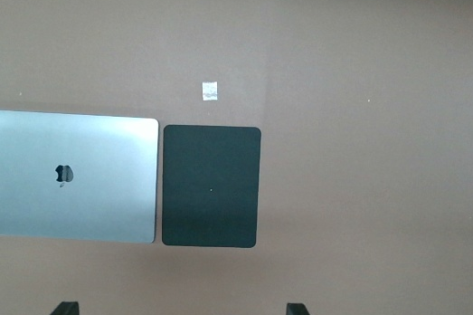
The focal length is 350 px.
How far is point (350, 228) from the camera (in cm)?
60.6
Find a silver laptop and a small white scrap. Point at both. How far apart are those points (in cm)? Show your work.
Silver laptop: pixel (61, 175), depth ≈ 58.7 cm
Small white scrap: pixel (209, 88), depth ≈ 57.7 cm
Gap in the image plane ≈ 28.7 cm
Depth gap = 58.7 - 57.7 = 1.0 cm
Straight-line distance = sqrt(gap in the image plane^2 + depth gap^2) = sqrt(28.7^2 + 1.0^2) = 28.7 cm
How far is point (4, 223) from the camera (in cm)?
60.1
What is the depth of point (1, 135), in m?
0.580
